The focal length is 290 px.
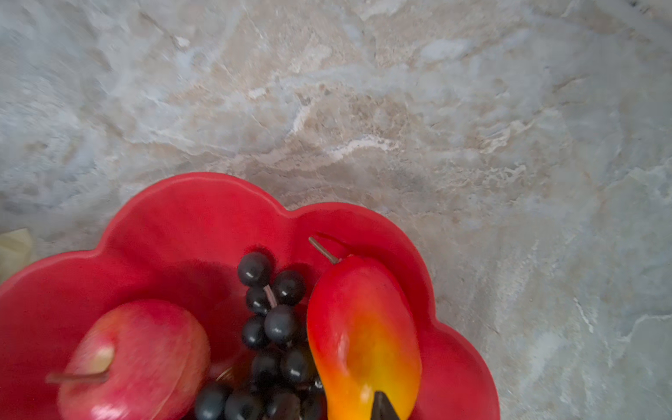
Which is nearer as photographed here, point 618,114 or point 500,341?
point 500,341

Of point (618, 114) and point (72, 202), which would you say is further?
point (618, 114)

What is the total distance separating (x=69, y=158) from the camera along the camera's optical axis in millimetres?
182

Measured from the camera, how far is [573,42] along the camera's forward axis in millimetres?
223

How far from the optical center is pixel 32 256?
0.571ft

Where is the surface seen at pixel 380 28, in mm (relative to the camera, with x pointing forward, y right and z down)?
(210, 30, -114)

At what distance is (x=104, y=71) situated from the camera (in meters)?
0.189

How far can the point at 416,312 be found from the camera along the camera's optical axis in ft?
0.485

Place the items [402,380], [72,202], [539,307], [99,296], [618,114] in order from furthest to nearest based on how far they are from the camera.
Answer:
[618,114] → [539,307] → [72,202] → [99,296] → [402,380]

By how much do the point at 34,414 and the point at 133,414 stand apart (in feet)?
0.230

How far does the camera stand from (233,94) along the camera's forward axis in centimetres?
19.6

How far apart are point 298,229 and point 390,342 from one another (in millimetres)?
67

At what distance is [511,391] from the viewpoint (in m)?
0.193

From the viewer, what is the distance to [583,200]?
0.211 meters

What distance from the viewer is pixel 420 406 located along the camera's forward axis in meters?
0.158

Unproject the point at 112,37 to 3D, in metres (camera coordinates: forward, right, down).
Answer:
(0.192, -0.141, -0.100)

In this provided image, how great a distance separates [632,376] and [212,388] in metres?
0.281

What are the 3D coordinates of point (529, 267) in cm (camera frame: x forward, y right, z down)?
(20.3, 13.4, 3.8)

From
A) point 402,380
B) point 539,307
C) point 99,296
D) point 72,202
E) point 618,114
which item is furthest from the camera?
point 618,114

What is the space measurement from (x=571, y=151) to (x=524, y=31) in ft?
0.283

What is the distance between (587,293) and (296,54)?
25.4 centimetres

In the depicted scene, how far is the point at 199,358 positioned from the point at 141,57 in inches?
6.92

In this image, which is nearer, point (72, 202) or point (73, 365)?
point (73, 365)
